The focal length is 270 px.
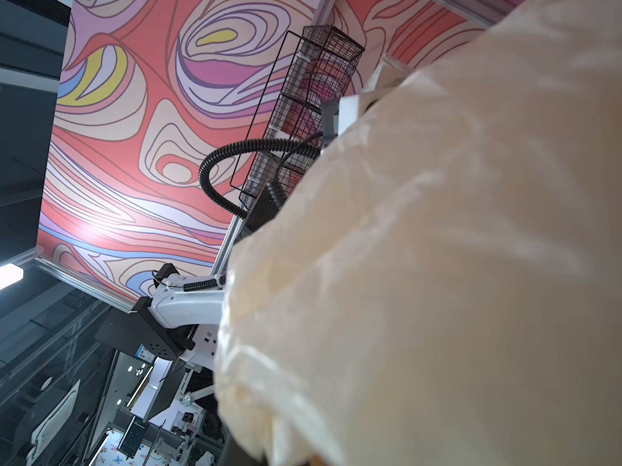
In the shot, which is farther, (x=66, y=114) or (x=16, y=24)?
(x=16, y=24)

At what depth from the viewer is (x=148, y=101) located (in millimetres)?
641

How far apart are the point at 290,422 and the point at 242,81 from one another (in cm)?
71.9

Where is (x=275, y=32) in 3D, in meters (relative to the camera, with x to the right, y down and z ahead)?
(-0.085, -0.438, 0.621)

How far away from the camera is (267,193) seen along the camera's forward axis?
0.794ft

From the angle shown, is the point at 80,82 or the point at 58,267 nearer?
the point at 80,82

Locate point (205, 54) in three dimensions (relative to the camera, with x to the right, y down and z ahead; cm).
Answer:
(-25.7, -40.8, 62.2)

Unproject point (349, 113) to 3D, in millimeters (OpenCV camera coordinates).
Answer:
(21, -66, 164)

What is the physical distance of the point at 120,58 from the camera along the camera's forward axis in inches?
23.92

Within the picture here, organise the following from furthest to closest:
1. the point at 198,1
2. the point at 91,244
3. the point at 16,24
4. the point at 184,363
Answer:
the point at 16,24
the point at 91,244
the point at 198,1
the point at 184,363

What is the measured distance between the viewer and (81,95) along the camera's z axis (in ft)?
2.04

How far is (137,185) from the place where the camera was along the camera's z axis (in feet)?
2.30

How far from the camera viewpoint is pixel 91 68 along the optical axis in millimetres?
607

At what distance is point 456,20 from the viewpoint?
0.64 metres

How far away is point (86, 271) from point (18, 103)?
9.005 feet

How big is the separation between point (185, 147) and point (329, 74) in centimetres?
39.7

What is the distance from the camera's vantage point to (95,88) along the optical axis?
0.62 m

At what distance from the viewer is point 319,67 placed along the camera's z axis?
63.1 cm

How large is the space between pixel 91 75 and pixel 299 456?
89.7 cm

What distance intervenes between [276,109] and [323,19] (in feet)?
0.66

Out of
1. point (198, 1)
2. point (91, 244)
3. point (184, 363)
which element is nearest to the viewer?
point (184, 363)

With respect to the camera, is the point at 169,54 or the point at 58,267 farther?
the point at 58,267

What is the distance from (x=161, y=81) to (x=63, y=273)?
646mm
